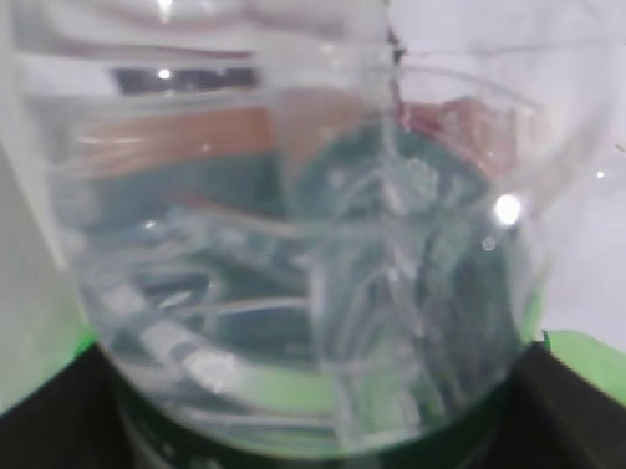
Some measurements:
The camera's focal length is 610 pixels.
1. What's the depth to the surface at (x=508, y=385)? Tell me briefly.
The depth at the surface at (x=508, y=385) is 9.1 centimetres.
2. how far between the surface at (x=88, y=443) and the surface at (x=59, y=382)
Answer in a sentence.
A straight line from the surface at (x=88, y=443) to the surface at (x=59, y=382) would be 1.2 centimetres long.
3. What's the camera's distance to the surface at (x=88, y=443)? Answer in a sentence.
The distance from the camera to the surface at (x=88, y=443) is 8.0 centimetres.
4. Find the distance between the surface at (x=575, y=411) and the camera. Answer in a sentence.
The estimated depth of the surface at (x=575, y=411) from the camera is 8.0 centimetres.
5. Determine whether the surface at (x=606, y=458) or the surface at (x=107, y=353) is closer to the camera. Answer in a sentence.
In this photo, of the surface at (x=606, y=458) and the surface at (x=107, y=353), the one closer to the camera is the surface at (x=606, y=458).
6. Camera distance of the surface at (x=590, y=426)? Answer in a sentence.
The distance between the lens and the surface at (x=590, y=426) is 7.6 centimetres.
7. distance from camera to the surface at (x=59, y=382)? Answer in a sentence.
The distance between the lens and the surface at (x=59, y=382) is 8.8 centimetres.
